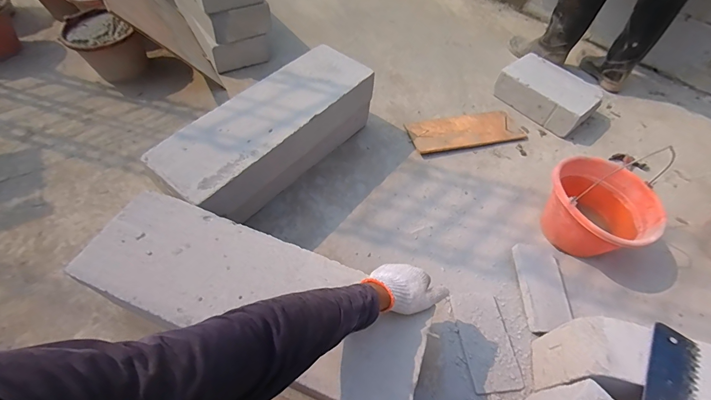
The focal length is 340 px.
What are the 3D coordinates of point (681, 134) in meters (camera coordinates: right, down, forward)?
(1.123, -0.226, 1.206)

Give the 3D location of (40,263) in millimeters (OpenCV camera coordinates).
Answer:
(-717, 144, 773)

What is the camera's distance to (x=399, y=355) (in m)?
0.532

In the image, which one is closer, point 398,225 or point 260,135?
point 260,135

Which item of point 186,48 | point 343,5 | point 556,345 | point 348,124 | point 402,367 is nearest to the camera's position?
point 402,367

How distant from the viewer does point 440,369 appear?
2.301 feet

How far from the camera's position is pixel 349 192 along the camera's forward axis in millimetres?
944

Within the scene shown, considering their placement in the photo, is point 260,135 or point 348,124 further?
point 348,124

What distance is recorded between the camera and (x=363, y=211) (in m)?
0.913

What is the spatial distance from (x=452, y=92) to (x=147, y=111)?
1.032m

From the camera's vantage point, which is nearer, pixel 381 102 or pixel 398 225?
pixel 398 225

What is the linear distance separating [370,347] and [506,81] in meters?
1.047

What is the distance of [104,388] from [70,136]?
112.6 cm

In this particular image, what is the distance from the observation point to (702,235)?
0.929 m

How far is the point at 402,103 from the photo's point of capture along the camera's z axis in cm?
119.6

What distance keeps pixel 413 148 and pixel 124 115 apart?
915 mm

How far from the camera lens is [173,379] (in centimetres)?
24.7

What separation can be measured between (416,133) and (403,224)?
330mm

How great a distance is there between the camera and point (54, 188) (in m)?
0.905

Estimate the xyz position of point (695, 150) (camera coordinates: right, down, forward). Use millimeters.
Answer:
(1126, -166, 1160)

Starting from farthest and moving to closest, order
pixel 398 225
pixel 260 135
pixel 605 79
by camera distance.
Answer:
pixel 605 79 > pixel 398 225 > pixel 260 135

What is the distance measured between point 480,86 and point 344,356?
1103mm

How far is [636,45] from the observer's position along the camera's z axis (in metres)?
1.200
